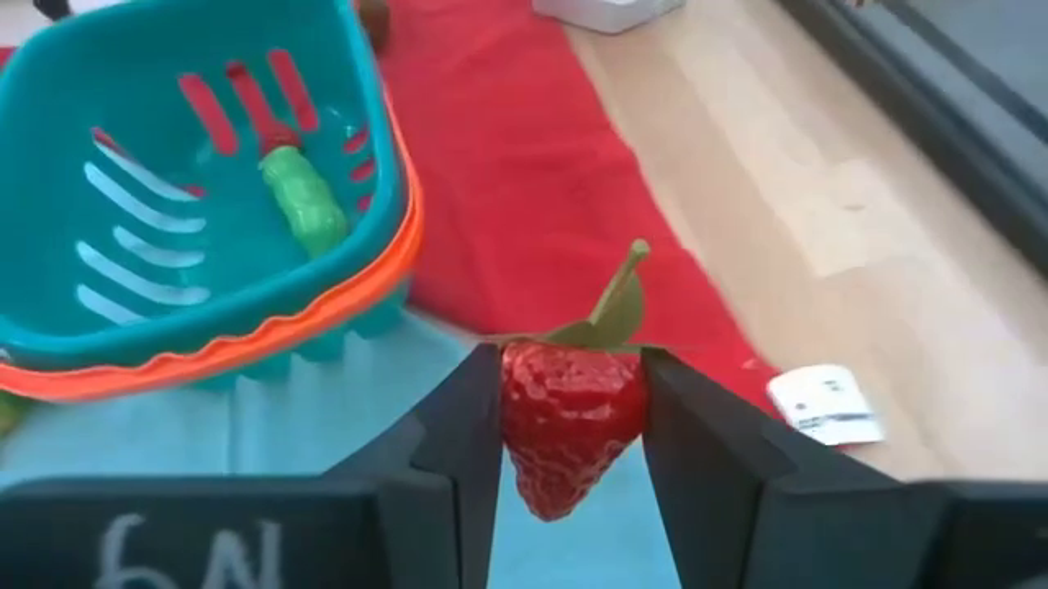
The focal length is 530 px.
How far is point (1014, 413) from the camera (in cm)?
23.5
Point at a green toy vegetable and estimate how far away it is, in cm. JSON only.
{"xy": [303, 193], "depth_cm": 29.1}
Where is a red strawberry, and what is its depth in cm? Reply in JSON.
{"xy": [564, 416], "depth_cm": 9.5}
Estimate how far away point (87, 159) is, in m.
0.275
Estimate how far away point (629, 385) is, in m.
0.097
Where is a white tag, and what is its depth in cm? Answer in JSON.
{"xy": [827, 406], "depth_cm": 24.0}
